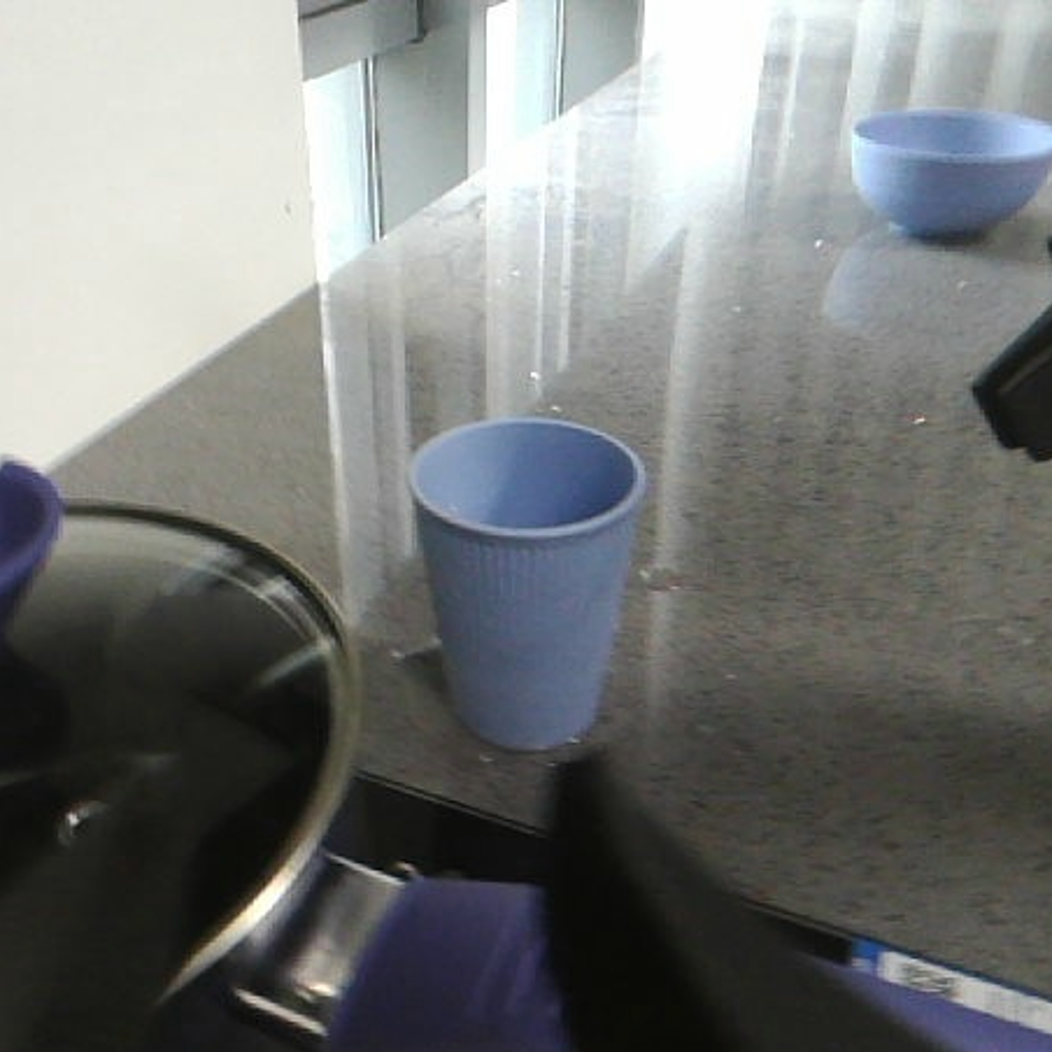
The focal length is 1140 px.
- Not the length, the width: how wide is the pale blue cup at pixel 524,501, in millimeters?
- I'd put it at 70 mm.
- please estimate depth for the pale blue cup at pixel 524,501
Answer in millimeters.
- The camera is 441 mm from the pale blue cup at pixel 524,501.
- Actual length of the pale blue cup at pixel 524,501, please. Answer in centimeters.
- Around 12.2 cm long.
